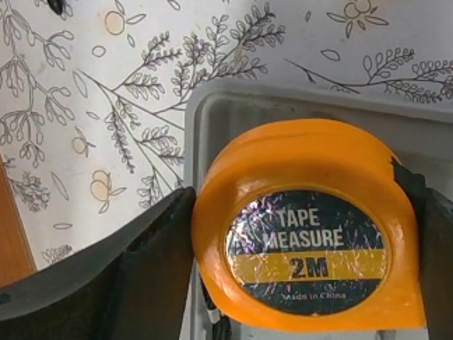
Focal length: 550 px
A grasp on the tape measure requires a jaw opening of about 5 cm.
Measured from the camera, the tape measure is 13 cm away.
